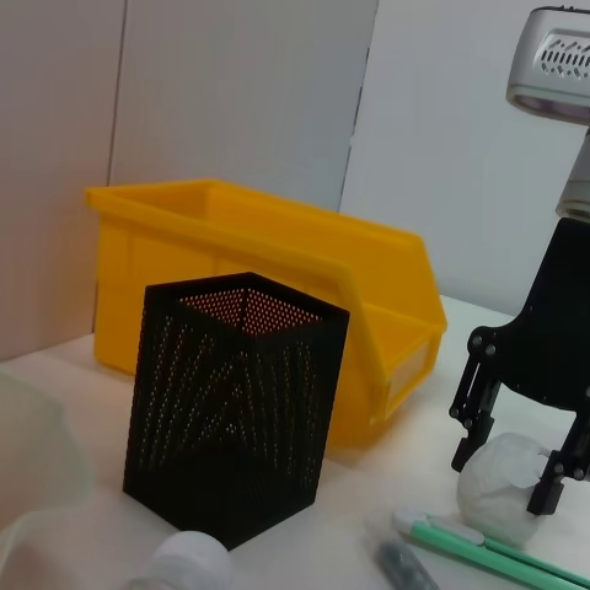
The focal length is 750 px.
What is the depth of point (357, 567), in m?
0.360
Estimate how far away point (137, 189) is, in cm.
50.4
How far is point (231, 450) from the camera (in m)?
0.334
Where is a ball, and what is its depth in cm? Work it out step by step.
Location: (503, 488)
Edges: (493, 537), (508, 433)
Span in the image = √((508 - 493)² + (537 - 433)²) = 105 px
Actual span ≈ 5.4 cm
Depth = focal length · actual span / span in the image = 750 · 5.4 / 105 = 38.6 cm
